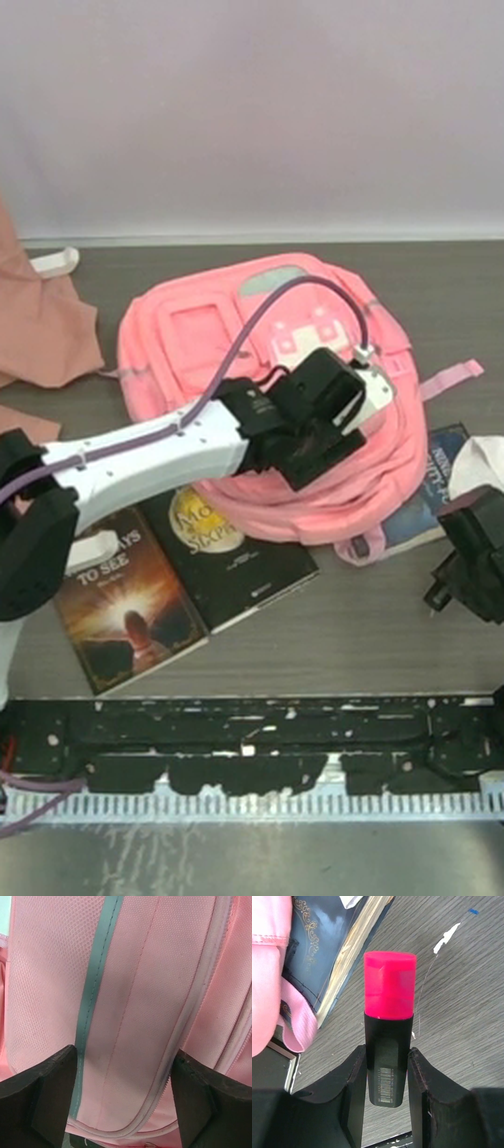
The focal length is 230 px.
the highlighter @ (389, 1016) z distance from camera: 11.7cm.
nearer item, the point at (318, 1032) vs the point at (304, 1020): The point at (304, 1020).
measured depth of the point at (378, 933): 19.8cm.
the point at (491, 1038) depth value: 19.2cm.
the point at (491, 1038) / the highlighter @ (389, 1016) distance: 12.1cm.
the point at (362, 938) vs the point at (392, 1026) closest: The point at (392, 1026).
